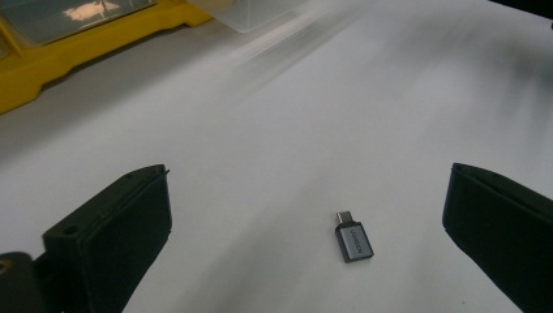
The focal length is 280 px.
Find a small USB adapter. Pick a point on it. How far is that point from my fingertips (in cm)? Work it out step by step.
Where the fingertips would meet: at (300, 175), depth: about 11.4 cm
Small USB adapter: at (354, 243), depth: about 14.5 cm
Ahead = object depth - fingertip depth = 14.5 - 11.4 = 3.1 cm
Right of the fingertips: about 3.0 cm
Down from the fingertips: about 3.7 cm
Total distance = sqrt(ahead^2 + right^2 + down^2) = sqrt(3.1^2 + 3.0^2 + 3.7^2) = 5.7 cm
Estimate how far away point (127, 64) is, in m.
0.23
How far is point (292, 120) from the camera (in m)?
0.20
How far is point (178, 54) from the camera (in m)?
0.24
